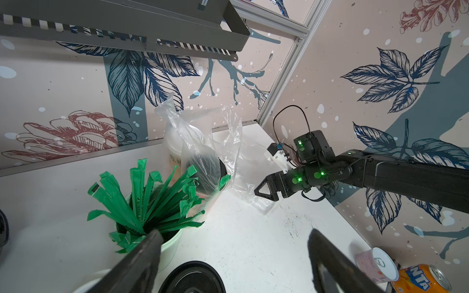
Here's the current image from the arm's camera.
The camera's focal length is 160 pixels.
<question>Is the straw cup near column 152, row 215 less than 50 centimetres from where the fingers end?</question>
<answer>yes</answer>
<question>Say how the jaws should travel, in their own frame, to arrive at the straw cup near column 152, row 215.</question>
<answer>left 14.4 centimetres, down 15.1 centimetres, forward 14.4 centimetres</answer>
